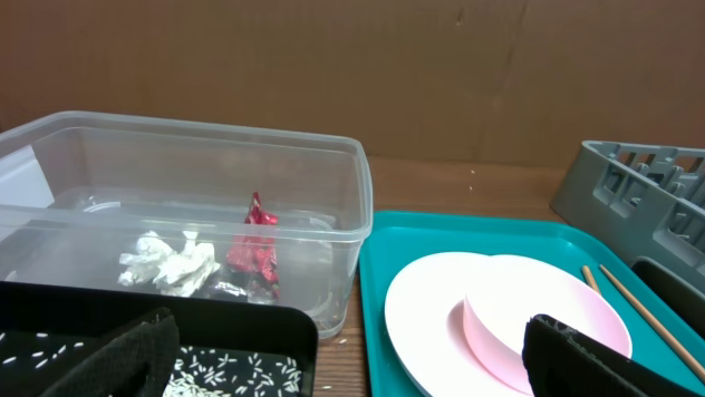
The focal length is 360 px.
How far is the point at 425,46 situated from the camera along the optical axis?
548mm

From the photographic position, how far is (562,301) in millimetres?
305

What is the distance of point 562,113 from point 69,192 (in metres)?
0.72

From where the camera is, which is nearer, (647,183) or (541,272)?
(541,272)

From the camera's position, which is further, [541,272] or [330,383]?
[541,272]

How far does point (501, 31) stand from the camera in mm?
547

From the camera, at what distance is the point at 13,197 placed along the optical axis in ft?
1.04

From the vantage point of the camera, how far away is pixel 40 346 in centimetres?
25.2

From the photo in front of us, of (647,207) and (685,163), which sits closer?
(647,207)

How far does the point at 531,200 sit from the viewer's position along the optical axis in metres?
0.55

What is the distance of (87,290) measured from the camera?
244mm

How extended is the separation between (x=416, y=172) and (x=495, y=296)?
11.56 inches

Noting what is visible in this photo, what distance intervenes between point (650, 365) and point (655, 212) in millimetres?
173

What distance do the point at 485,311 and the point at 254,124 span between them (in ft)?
1.47

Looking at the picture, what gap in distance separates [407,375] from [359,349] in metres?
0.04

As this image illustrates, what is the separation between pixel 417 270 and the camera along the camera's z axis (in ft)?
1.14

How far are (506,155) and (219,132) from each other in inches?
19.65

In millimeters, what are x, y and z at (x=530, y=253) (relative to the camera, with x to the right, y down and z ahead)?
(209, 65, 423)

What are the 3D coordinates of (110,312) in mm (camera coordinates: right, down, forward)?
(-170, 80, 252)

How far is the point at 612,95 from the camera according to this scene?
61.3cm

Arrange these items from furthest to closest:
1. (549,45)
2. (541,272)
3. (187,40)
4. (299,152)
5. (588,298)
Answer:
1. (549,45)
2. (187,40)
3. (299,152)
4. (541,272)
5. (588,298)

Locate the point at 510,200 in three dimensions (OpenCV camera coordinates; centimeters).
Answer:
(23.8, 0.3, 54.5)

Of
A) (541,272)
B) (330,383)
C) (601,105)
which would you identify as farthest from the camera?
(601,105)
